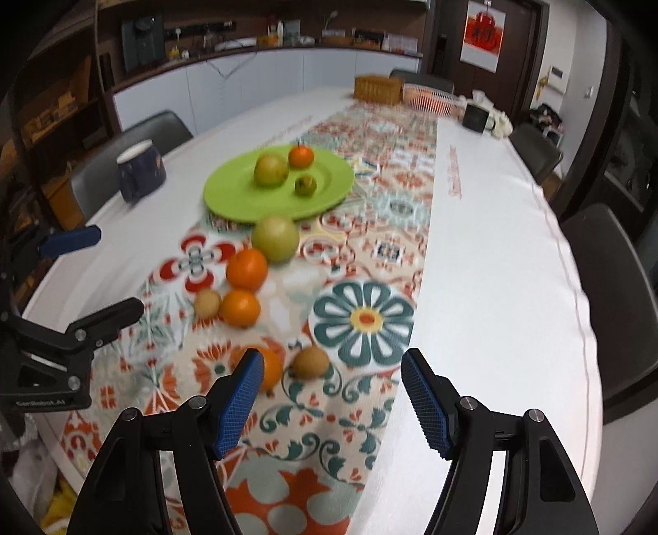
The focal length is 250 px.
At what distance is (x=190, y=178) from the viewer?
0.379 metres

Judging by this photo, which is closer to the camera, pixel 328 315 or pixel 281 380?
pixel 281 380

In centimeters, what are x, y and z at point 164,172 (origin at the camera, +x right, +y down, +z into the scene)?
(-31.5, -20.8, 36.5)

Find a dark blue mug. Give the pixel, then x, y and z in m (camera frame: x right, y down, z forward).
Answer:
[141,171], at (-0.329, -0.193, 0.312)

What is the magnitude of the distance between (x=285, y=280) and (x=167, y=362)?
14.1 cm

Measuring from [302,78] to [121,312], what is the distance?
2.193 meters

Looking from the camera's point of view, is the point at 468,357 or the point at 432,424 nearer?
the point at 432,424

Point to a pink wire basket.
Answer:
(432, 99)

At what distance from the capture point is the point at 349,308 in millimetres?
233

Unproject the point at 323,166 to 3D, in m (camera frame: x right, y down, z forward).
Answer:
(-0.015, -0.183, 0.370)

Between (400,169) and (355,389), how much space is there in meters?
0.372

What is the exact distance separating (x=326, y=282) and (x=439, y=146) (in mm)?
494

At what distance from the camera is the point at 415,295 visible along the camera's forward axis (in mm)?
244

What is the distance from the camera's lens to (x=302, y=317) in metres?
0.225

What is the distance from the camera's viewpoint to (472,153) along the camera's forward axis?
516 millimetres

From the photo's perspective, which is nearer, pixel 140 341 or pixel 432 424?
pixel 432 424

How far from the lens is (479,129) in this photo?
2.131 feet

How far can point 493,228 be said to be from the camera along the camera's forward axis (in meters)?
0.324

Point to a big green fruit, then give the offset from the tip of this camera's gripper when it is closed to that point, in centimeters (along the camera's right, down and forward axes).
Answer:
(274, 239), offset (-5.6, -7.9, 10.6)

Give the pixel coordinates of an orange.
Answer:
(269, 368)

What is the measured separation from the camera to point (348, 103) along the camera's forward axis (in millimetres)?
714

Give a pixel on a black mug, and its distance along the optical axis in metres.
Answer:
(475, 116), 0.624 metres

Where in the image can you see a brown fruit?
[311,362]
